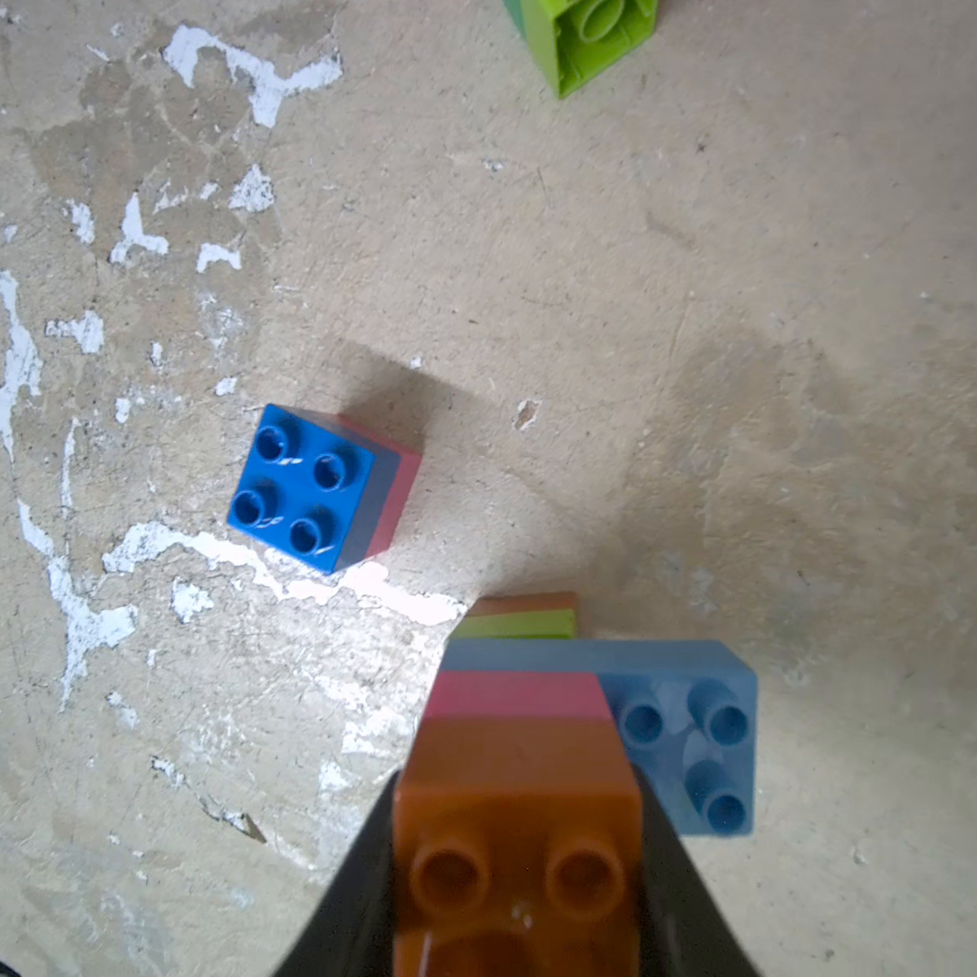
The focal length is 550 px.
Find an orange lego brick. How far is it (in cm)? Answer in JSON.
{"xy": [519, 795], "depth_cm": 6.9}
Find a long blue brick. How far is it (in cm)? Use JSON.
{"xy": [681, 690], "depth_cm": 10.8}
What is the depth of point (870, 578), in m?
0.155
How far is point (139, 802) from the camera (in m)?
0.194
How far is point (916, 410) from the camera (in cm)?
15.2
